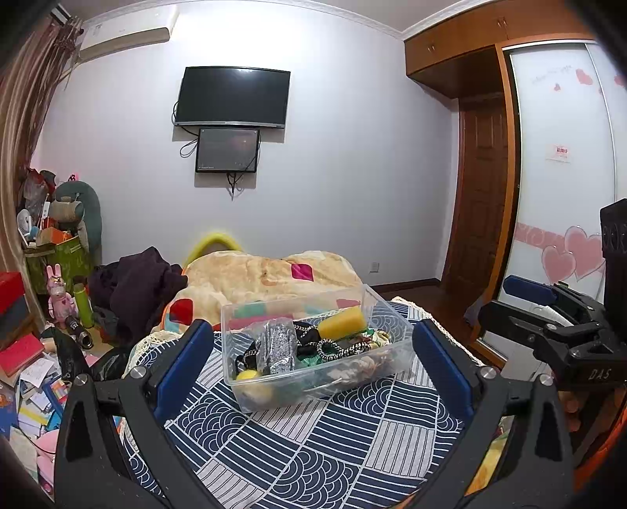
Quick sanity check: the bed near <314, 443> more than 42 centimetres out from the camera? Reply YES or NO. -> NO.
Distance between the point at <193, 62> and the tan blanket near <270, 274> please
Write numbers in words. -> One hundred fifty-eight centimetres.
